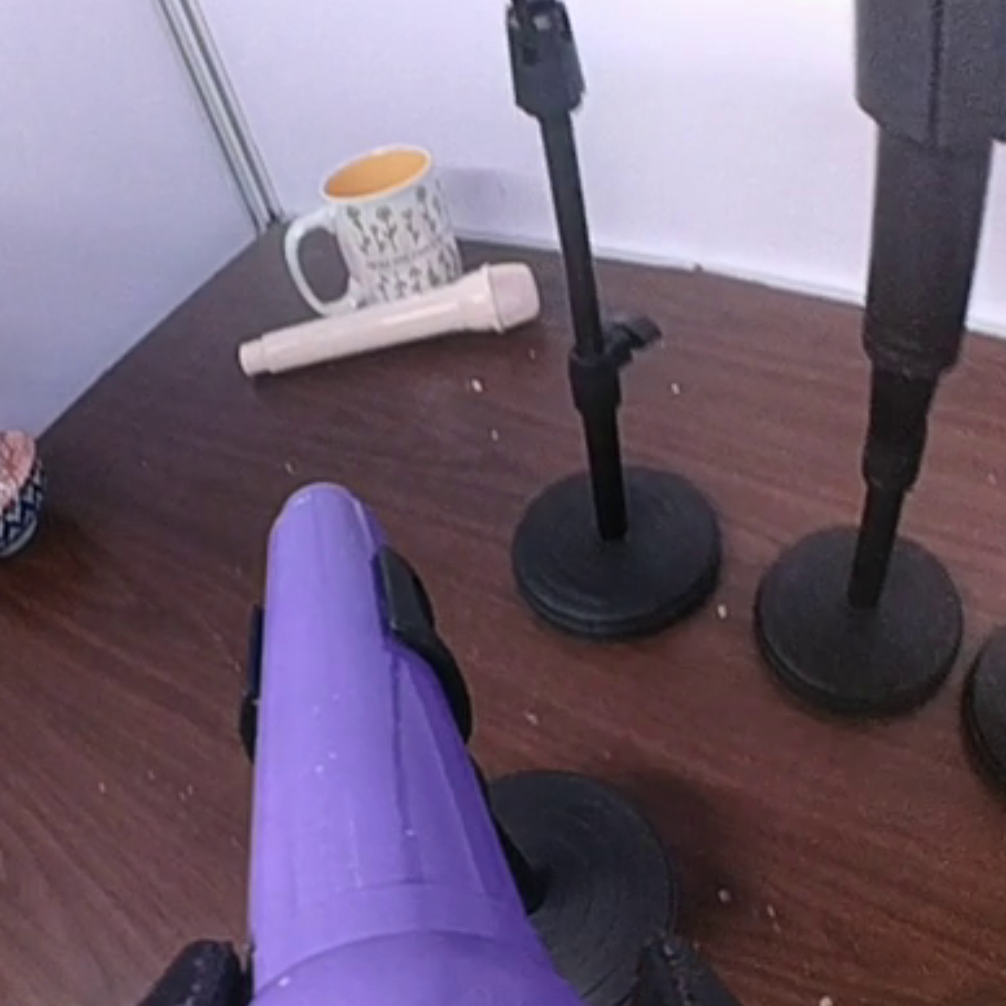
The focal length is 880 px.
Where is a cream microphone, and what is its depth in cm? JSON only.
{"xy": [496, 299], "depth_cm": 61.1}
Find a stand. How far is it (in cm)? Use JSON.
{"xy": [859, 615], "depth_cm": 39.0}
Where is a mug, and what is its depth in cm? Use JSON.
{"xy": [387, 213], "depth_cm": 60.6}
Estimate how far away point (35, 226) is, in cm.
72.6
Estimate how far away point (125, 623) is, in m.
0.544
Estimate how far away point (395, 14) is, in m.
0.649
